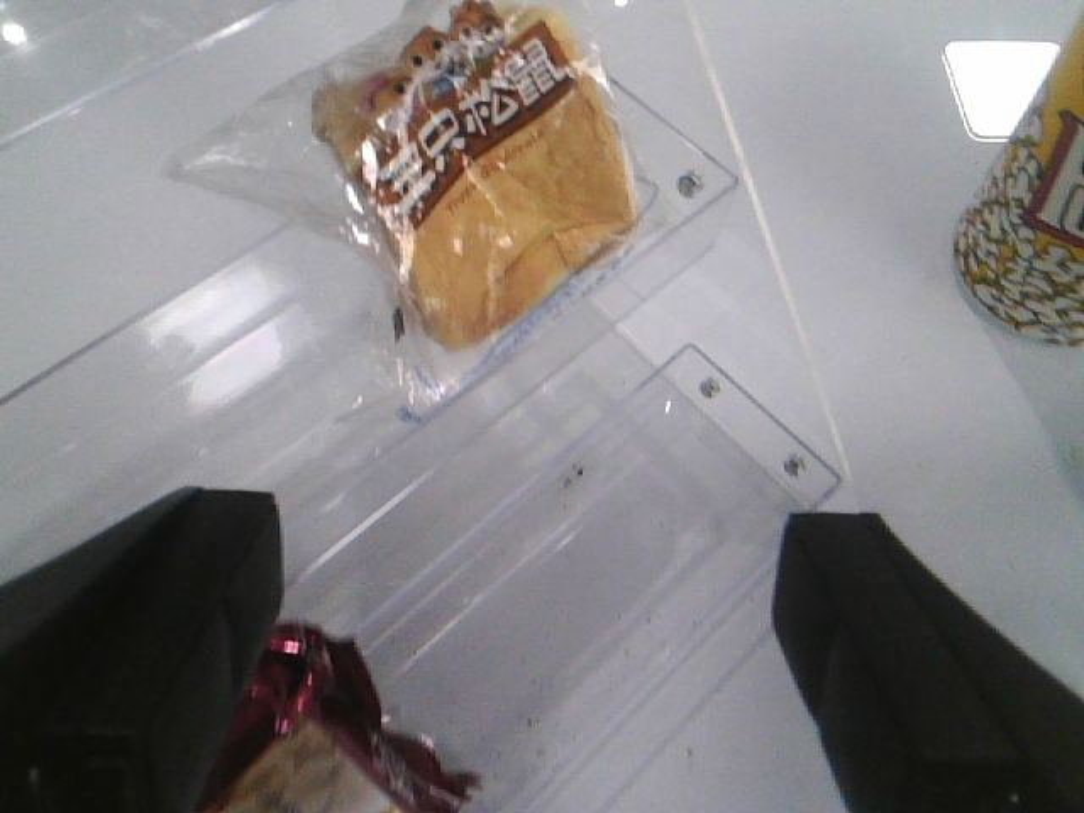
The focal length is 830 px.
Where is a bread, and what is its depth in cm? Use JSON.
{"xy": [498, 212], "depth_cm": 21.8}
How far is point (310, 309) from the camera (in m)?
0.381
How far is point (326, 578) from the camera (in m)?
0.320
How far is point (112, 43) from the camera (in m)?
0.471
